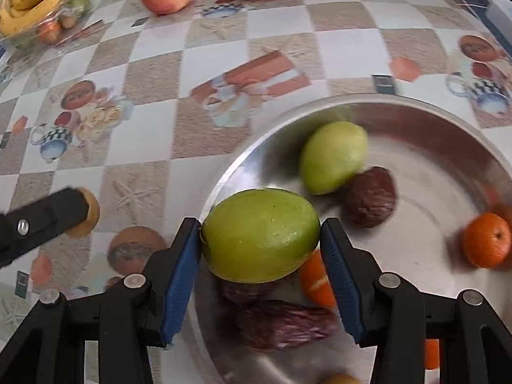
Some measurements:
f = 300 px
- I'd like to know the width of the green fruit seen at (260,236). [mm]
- 46 millimetres
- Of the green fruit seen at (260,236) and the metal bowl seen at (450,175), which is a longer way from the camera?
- The metal bowl
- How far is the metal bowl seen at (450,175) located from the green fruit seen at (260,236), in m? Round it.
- 0.16 metres
